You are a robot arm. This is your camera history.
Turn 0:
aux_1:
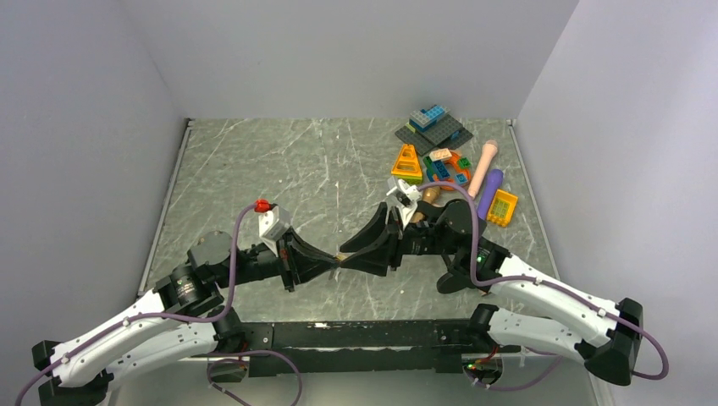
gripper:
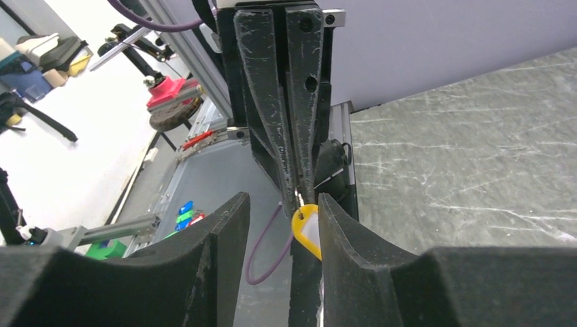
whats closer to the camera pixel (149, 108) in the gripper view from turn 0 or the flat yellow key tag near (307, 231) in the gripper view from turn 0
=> The flat yellow key tag near (307, 231) in the gripper view from turn 0
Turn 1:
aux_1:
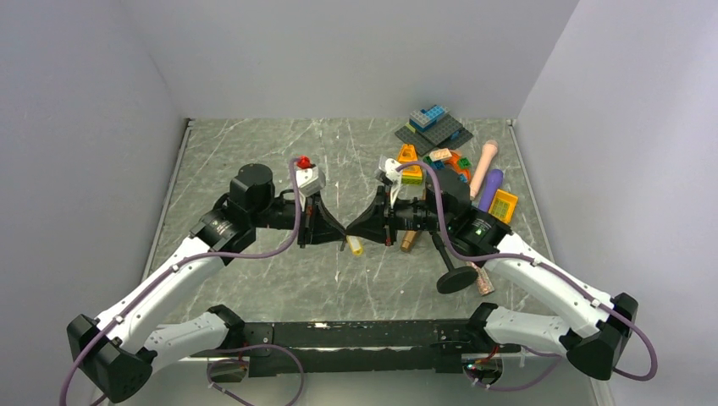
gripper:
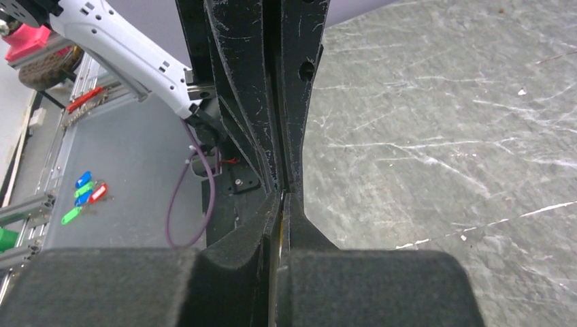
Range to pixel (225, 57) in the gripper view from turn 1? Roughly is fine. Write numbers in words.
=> Twelve centimetres
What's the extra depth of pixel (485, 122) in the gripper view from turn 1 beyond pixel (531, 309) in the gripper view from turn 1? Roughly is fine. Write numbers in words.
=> Twelve centimetres
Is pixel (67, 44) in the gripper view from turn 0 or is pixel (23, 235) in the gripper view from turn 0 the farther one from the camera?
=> Pixel (67, 44) in the gripper view from turn 0
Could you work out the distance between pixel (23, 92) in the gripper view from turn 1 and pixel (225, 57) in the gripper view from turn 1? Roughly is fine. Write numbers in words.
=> Three hundred twenty-five centimetres
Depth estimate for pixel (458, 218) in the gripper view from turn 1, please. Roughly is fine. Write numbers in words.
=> Forty centimetres
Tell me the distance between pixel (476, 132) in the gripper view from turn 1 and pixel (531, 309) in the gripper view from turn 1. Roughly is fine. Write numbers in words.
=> Twenty-four centimetres
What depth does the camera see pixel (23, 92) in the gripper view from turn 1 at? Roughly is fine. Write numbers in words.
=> Two hundred forty-four centimetres
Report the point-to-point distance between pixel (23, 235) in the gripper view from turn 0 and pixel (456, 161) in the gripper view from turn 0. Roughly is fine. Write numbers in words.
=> One hundred one centimetres
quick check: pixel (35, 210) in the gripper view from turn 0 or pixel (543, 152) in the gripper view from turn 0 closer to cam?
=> Pixel (543, 152) in the gripper view from turn 0
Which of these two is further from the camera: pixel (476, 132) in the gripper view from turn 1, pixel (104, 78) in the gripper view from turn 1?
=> Pixel (104, 78) in the gripper view from turn 1
